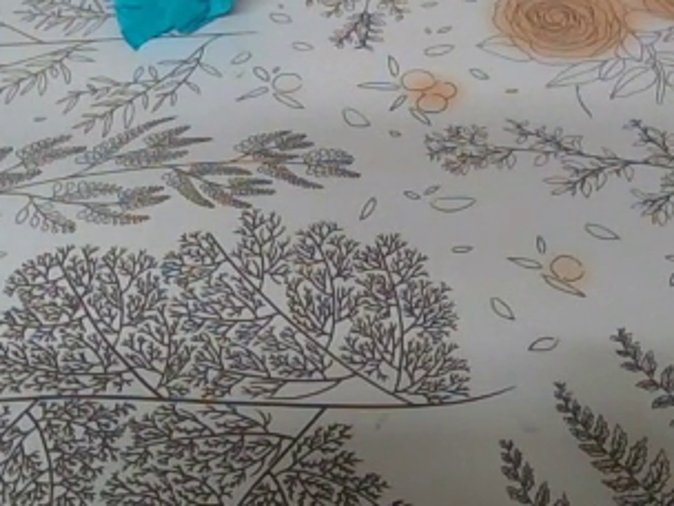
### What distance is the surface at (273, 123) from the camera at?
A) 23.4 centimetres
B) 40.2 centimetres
A

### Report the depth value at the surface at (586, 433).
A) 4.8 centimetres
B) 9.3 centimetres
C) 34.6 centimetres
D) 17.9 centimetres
D

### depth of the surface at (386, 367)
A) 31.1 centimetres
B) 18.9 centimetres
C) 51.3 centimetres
B

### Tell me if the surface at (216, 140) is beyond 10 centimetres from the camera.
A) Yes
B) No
A

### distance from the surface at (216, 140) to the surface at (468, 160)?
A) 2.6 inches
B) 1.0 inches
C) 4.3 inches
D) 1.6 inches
A

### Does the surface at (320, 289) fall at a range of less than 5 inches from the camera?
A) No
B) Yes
A

